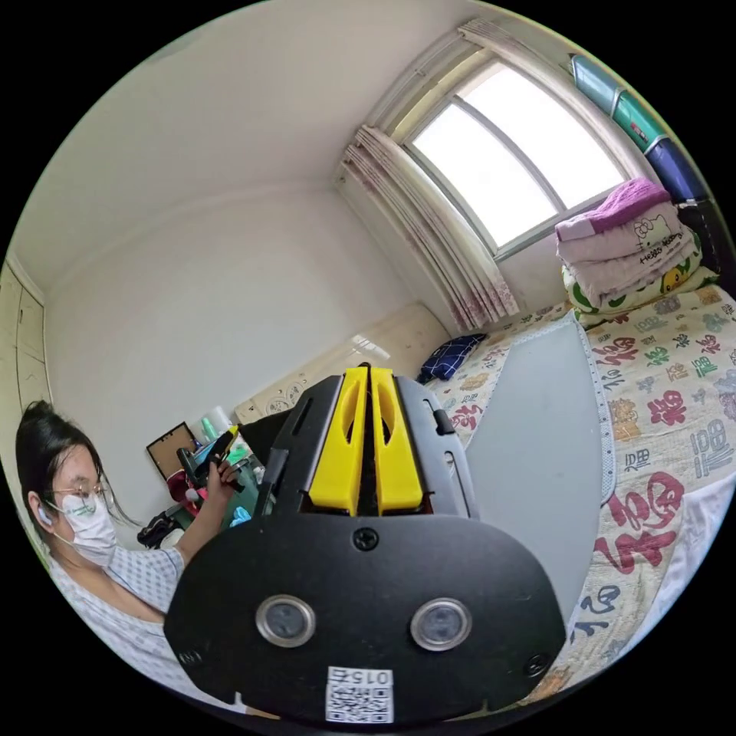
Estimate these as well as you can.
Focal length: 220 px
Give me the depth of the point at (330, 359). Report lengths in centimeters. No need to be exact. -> Roughly 162 cm from the viewpoint.
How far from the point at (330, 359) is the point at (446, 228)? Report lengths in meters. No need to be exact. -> Roughly 1.46 m in a straight line.
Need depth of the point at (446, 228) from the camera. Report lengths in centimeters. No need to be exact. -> Close to 151 cm.
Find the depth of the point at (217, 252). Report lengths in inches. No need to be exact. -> Around 55 in.
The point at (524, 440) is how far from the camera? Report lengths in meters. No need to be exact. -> 0.56 m or so.
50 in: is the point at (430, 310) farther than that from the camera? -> yes
